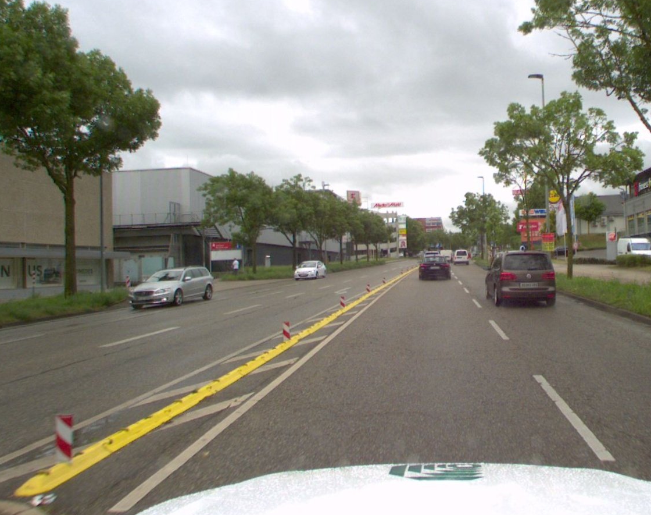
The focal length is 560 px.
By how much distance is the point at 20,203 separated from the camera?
144 ft

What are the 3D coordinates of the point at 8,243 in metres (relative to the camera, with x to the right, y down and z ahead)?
(-20.96, -0.97, 43.05)

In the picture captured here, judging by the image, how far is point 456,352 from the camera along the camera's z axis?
869 centimetres

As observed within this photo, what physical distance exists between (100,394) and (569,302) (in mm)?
13253

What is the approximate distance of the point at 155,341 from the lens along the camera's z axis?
12.4m

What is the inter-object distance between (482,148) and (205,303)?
42.8 ft

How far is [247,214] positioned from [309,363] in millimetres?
47907

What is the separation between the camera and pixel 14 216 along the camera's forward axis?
43226mm

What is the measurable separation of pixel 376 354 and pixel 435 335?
2.21 meters

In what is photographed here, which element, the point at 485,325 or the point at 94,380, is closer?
the point at 94,380

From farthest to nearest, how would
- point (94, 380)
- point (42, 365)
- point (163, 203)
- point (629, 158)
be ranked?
point (163, 203) → point (629, 158) → point (42, 365) → point (94, 380)

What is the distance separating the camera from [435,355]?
27.5ft

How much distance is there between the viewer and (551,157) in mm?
20662

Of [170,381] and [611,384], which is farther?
[170,381]

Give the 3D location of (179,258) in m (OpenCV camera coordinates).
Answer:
(-14.12, 0.08, 60.97)

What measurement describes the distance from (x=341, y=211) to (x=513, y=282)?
48824mm

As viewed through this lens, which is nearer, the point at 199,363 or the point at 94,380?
the point at 94,380

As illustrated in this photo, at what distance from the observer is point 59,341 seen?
13951mm

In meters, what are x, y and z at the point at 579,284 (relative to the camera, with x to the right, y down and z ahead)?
(9.08, 0.97, 18.81)

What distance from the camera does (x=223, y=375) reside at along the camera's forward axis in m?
8.02

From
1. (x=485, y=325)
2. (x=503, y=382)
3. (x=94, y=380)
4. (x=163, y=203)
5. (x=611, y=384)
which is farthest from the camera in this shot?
(x=163, y=203)

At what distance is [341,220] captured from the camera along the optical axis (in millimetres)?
65006

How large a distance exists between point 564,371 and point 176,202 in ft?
192
